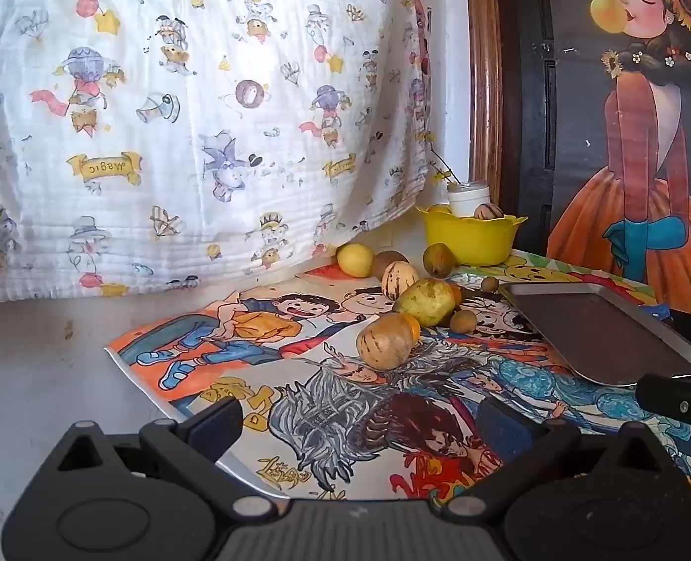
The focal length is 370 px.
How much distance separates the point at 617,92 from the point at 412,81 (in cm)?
59.9

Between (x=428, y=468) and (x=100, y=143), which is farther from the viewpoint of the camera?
(x=100, y=143)

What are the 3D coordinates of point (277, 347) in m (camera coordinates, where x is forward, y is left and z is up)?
(0.332, 0.063, -0.061)

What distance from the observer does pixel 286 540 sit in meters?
0.044

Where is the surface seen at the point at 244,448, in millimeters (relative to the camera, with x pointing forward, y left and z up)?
(176, 55, -89)

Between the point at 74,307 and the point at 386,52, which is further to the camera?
the point at 386,52

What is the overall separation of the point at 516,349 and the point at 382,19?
0.515m

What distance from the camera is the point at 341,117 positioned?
45.7 cm

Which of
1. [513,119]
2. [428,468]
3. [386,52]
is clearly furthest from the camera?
[513,119]

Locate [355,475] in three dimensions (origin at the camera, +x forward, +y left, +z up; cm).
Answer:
(16.4, -0.4, -9.7)

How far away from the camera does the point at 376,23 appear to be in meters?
0.462

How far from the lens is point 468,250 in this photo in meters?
0.623

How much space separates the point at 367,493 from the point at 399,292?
0.318 m

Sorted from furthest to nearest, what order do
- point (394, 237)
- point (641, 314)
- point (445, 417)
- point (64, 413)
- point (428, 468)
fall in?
point (394, 237) > point (641, 314) > point (64, 413) > point (445, 417) > point (428, 468)

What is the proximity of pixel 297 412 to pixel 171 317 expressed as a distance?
0.217m

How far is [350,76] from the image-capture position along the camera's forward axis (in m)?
0.448

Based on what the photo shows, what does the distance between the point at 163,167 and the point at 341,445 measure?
28.5cm

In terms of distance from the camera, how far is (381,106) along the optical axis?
0.577m

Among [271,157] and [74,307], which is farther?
[271,157]

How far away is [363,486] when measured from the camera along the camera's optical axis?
0.156m

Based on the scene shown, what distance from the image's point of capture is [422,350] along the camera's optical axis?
0.333 meters

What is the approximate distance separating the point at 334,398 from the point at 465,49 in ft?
2.739

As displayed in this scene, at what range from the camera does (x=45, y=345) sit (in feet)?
0.849
